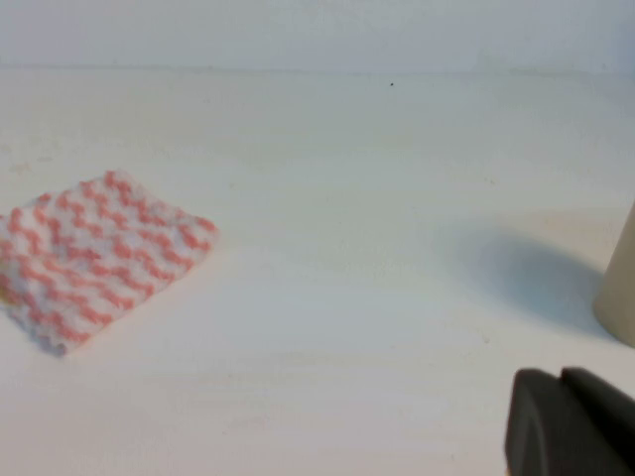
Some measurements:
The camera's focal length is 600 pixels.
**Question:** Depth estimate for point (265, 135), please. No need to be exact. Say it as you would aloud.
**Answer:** Forty-seven centimetres

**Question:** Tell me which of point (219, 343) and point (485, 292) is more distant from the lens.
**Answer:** Point (485, 292)

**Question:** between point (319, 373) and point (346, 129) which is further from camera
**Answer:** Point (346, 129)

